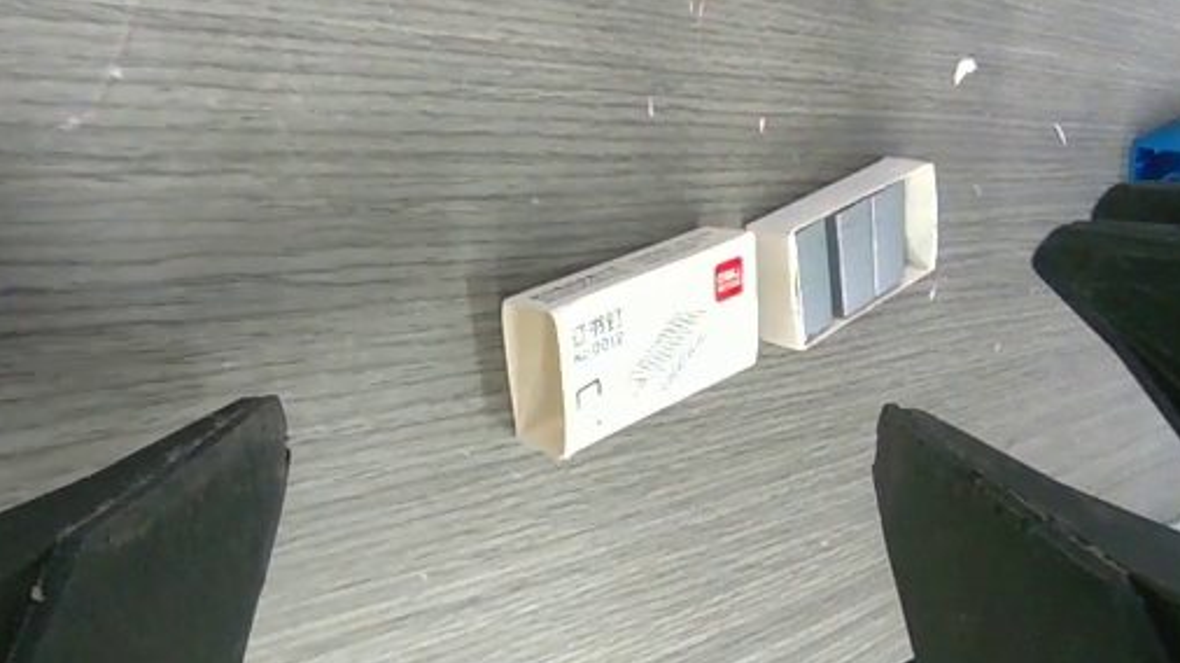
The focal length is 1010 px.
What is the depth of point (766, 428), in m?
0.254
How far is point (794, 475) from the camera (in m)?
0.266
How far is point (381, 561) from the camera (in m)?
0.187
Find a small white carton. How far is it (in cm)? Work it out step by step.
Position in the image: (633, 332)
Opposite edges: (608, 261), (660, 406)
Apparent size = √((660 - 608)² + (406 - 261)²) = 154 px
Actual size ≈ 3.1 cm
Depth = focal length · actual size / apparent size = 1010 · 3.1 / 154 = 20.3 cm
